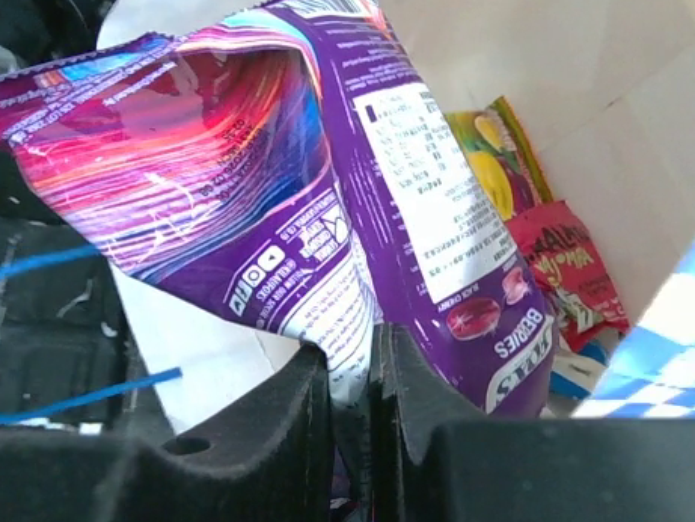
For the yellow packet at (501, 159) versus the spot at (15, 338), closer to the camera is the spot at (15, 338).
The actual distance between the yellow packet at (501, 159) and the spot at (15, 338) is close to twelve inches.
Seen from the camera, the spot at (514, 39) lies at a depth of sixteen inches.
